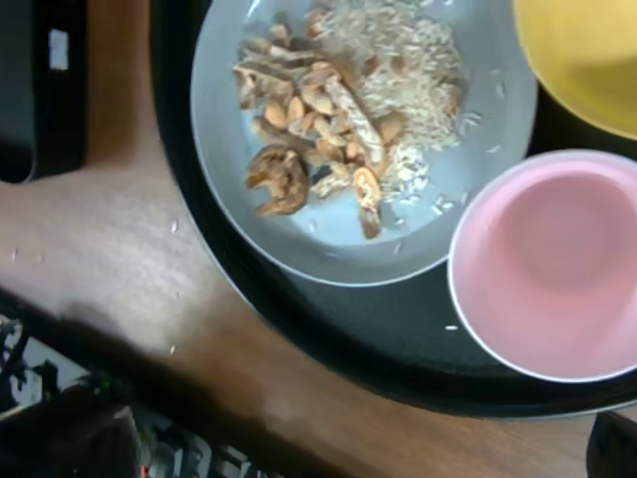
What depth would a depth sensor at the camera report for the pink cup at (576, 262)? It's 22.4 cm away.
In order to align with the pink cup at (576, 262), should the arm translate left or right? Right, judging by the image.
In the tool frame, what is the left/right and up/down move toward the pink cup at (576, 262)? You'd move 10.2 cm to the right and 2.3 cm down.
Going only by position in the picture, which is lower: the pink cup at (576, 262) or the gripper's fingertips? The gripper's fingertips are lower in the picture.
